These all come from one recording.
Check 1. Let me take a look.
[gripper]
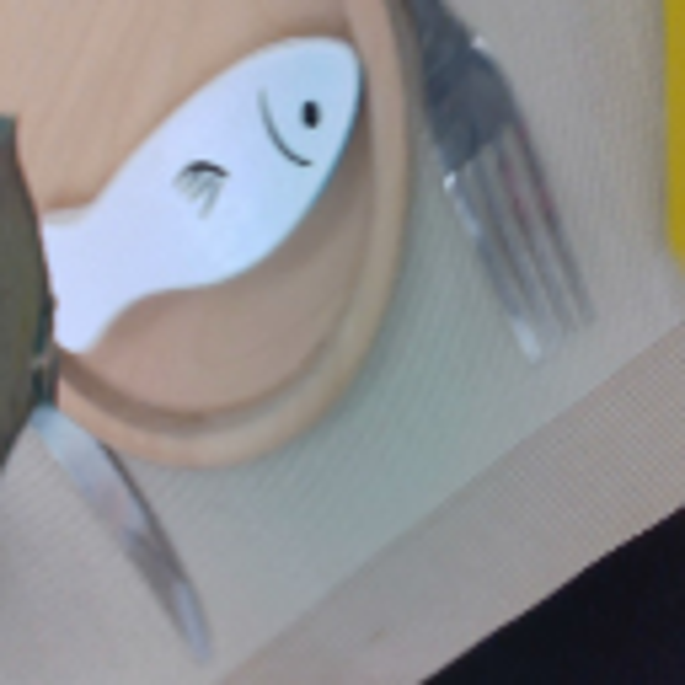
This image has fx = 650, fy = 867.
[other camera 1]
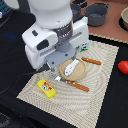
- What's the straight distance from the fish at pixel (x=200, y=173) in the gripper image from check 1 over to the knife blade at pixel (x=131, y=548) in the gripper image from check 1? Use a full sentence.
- The fish at pixel (x=200, y=173) in the gripper image from check 1 and the knife blade at pixel (x=131, y=548) in the gripper image from check 1 sit about 9.7 cm from each other.
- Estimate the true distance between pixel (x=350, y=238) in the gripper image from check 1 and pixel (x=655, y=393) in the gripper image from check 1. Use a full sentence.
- The distance separating pixel (x=350, y=238) in the gripper image from check 1 and pixel (x=655, y=393) in the gripper image from check 1 is roughly 9.3 cm.
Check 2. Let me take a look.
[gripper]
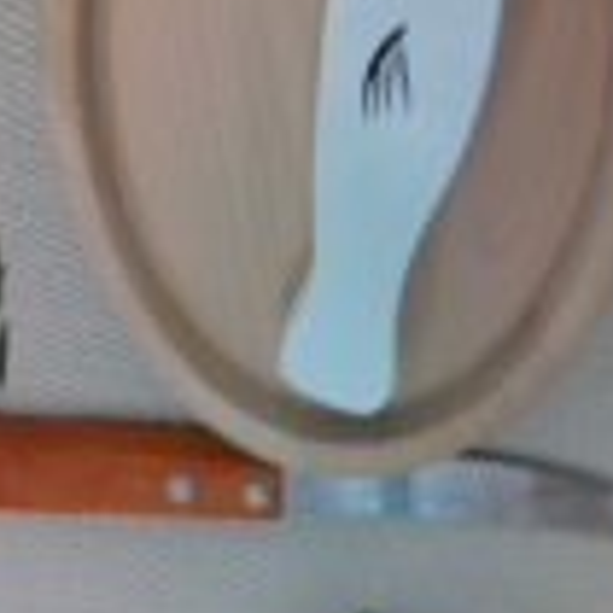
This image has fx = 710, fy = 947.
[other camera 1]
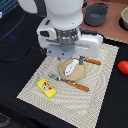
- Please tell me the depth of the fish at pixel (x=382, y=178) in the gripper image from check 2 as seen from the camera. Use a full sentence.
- The fish at pixel (x=382, y=178) in the gripper image from check 2 appears at a camera distance of 14.5 cm.
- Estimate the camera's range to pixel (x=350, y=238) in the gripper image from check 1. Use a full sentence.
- The distance from the camera to pixel (x=350, y=238) in the gripper image from check 1 is 17.5 cm.
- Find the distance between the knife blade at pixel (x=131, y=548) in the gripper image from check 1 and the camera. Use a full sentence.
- Seen from the camera, the knife blade at pixel (x=131, y=548) in the gripper image from check 1 lies at a depth of 21.0 cm.
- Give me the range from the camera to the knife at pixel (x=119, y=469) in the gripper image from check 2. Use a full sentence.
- The scene depth at the knife at pixel (x=119, y=469) in the gripper image from check 2 is 18.0 cm.
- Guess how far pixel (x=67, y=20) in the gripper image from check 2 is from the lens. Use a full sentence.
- The camera is separated from pixel (x=67, y=20) in the gripper image from check 2 by 14.1 cm.
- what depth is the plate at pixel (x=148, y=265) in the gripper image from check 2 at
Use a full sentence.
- The plate at pixel (x=148, y=265) in the gripper image from check 2 lies at roughly 16.1 cm from the camera.
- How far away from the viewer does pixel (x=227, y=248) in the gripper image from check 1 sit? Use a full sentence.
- The range from the camera to pixel (x=227, y=248) in the gripper image from check 1 is 17.0 cm.
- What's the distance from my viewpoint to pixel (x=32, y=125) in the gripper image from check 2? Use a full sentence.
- The distance from the camera to pixel (x=32, y=125) in the gripper image from check 2 comes out to 16.1 cm.
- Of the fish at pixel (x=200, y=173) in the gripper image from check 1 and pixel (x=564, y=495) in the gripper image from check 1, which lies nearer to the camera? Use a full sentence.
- The nearer to the camera, of the fish at pixel (x=200, y=173) in the gripper image from check 1 and pixel (x=564, y=495) in the gripper image from check 1, is the fish at pixel (x=200, y=173) in the gripper image from check 1.
